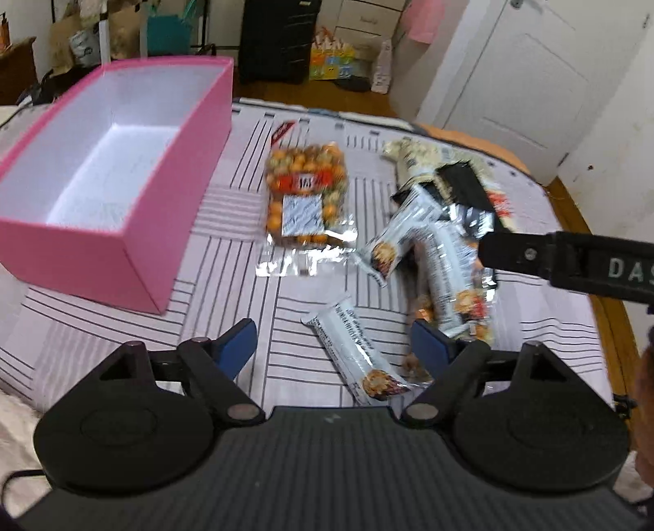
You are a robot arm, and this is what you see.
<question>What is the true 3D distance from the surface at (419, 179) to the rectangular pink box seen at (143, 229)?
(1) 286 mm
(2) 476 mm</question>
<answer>1</answer>
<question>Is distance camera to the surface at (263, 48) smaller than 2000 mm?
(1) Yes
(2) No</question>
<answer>1</answer>
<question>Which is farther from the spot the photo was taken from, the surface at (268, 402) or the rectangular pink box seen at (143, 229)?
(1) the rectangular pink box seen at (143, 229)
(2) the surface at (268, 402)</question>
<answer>2</answer>
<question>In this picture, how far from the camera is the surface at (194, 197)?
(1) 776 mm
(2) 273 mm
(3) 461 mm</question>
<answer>2</answer>
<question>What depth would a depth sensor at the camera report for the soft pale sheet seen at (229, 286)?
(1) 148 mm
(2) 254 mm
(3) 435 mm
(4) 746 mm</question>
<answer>2</answer>
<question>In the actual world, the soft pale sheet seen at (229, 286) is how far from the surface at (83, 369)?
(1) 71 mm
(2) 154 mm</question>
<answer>2</answer>
